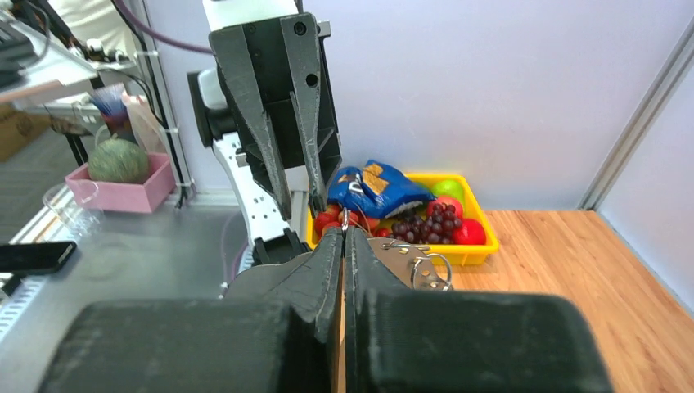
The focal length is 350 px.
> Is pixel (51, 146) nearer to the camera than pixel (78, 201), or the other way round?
Pixel (78, 201).
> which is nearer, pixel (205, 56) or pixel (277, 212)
Pixel (277, 212).
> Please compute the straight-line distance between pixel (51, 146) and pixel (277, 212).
2781 millimeters.
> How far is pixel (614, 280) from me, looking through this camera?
700 millimeters.
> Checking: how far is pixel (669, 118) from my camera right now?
717 millimeters.
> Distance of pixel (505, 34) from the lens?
666 millimeters.
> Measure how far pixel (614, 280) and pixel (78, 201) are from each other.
1127 millimeters.
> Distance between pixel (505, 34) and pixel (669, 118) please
394 millimeters.
